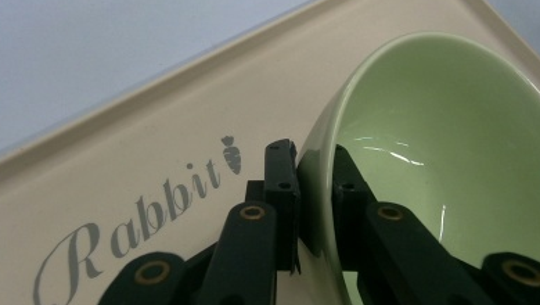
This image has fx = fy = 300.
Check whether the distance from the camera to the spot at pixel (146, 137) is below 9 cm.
No
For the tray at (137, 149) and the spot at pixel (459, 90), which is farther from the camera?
The tray at (137, 149)
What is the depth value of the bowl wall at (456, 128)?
Approx. 12.0 cm
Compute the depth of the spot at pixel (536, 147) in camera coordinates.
Approx. 10.0 cm
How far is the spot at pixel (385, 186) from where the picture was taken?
Approx. 14.4 cm
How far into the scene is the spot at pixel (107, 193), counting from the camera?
Approx. 13.1 cm
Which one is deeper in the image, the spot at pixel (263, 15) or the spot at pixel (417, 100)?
The spot at pixel (263, 15)
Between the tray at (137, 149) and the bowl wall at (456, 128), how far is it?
Approx. 13.9 cm
